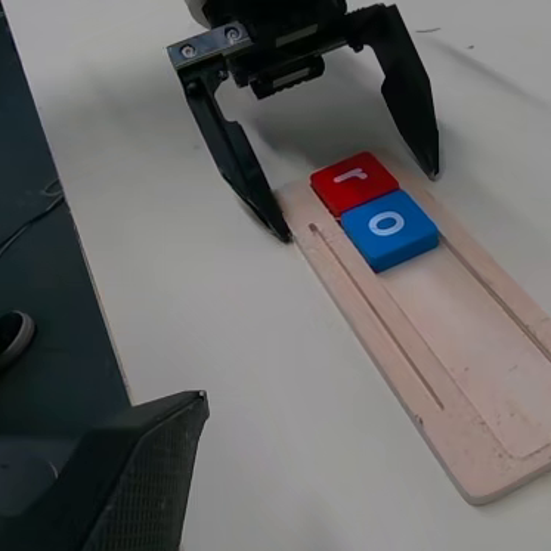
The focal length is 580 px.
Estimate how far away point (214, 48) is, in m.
0.240
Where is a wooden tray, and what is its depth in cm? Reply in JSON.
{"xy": [492, 383], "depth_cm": 19.0}
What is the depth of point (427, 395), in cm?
19.1
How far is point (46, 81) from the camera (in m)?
0.358
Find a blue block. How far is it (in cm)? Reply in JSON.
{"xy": [390, 229], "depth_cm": 23.0}
